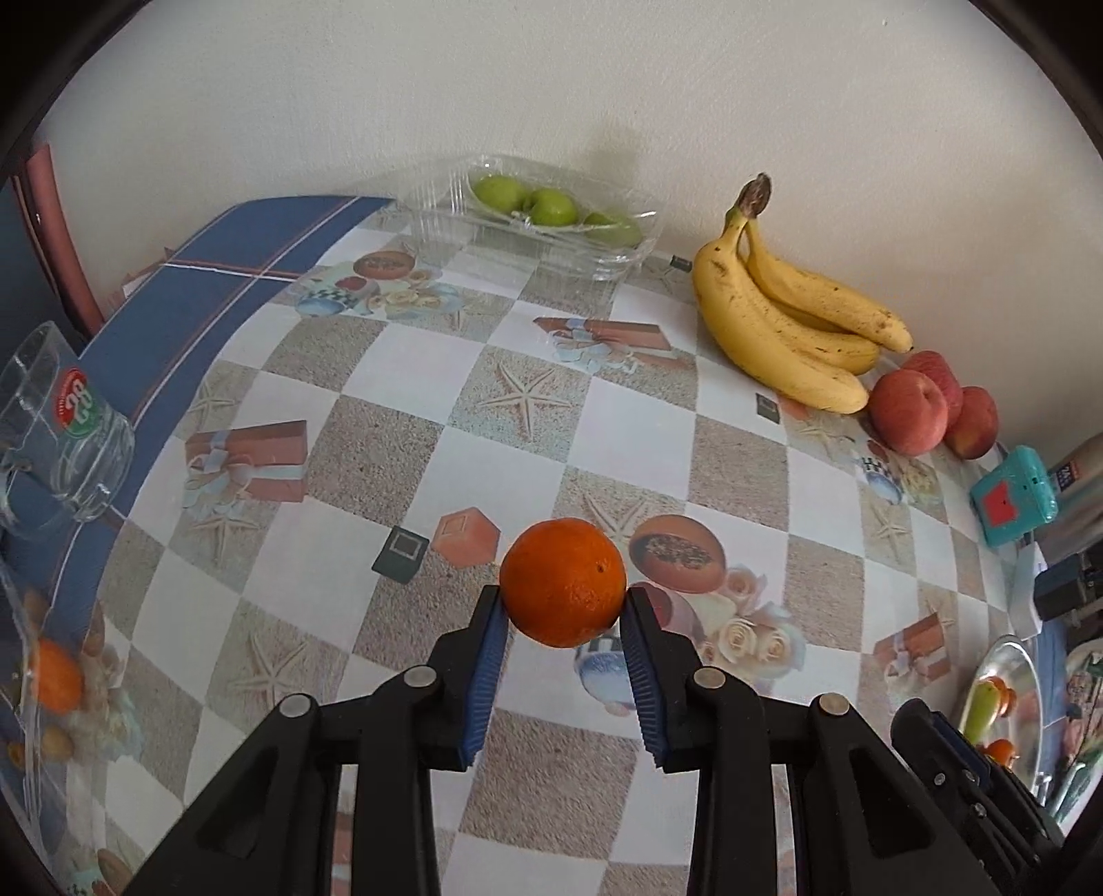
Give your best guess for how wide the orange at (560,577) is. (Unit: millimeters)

34

